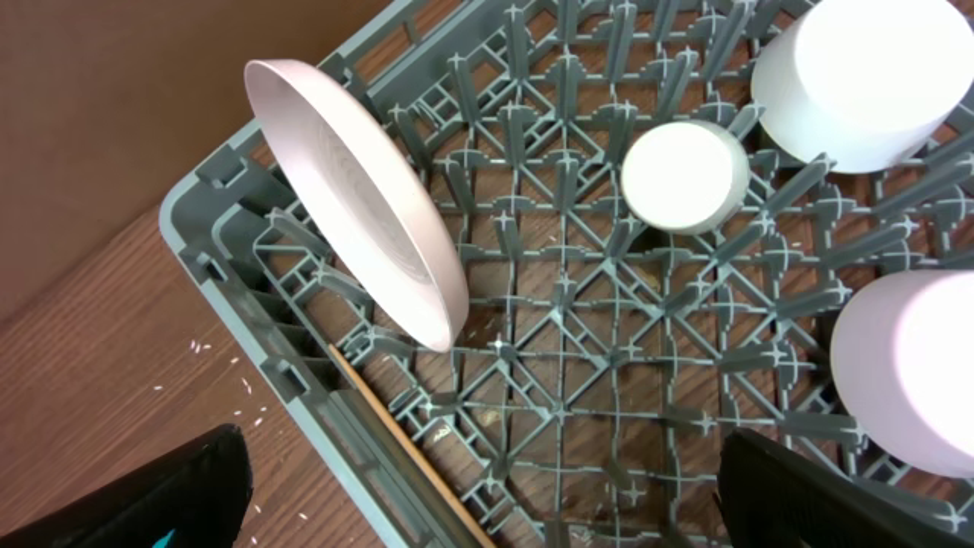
Operator: What distance along the pointing axis separates the jaws from the pink plate at (358, 192)? No need to be exact.
Robot: Around 231 mm
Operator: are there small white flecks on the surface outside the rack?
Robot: yes, a few on the left
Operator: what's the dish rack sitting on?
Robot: a brown wood-grain surface
Operator: State the lateral offset of the pink plate at (358, 192) with respect to the gripper tips. No need to be exact.
Robot: 80 mm to the left
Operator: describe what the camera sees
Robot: A grey plastic dish rack on a brown wood-grain surface holds a pale pink plate, a thin wooden stick and several white or pale pink round items, with dark gripper fingers at the bottom edge.
Operator: I need to know whether the chopstick at (405, 442) is less than 100 mm from the hand's fingertips. (yes/no)
Robot: No
